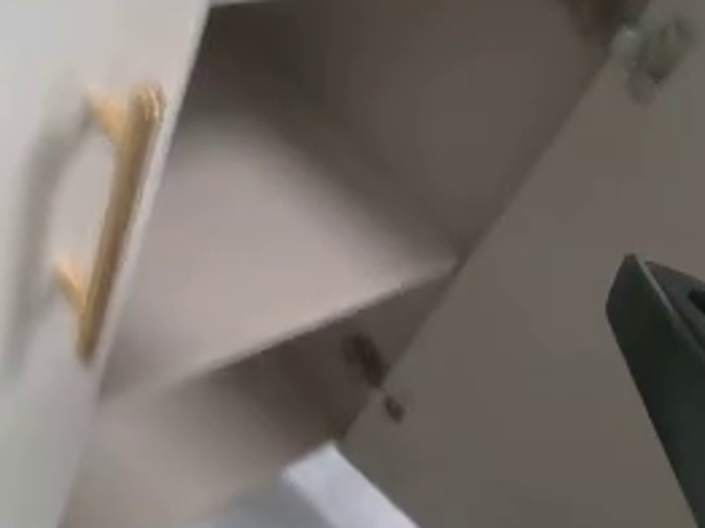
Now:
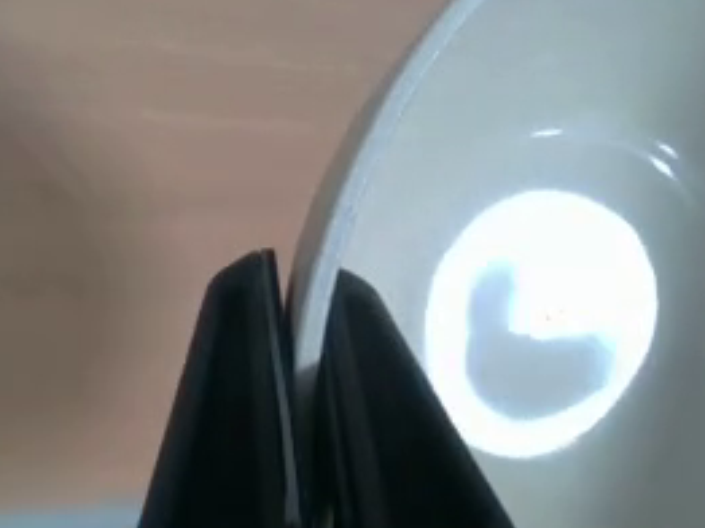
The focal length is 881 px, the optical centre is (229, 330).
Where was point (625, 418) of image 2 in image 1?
out of view
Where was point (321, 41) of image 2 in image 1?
out of view
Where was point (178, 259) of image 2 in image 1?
out of view
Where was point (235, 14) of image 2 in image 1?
out of view
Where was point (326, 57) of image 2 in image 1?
out of view
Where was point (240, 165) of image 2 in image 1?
out of view
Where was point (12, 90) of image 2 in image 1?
out of view
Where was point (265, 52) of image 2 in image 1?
out of view
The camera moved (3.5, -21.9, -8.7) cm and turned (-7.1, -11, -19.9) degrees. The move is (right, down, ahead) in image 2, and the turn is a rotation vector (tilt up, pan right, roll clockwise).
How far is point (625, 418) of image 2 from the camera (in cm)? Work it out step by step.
Match in image 1: out of view, so can't triangulate
Estimated depth ~ 19.4 cm
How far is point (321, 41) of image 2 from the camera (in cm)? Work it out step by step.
Match in image 1: out of view, so can't triangulate
Estimated depth ~ 39.6 cm
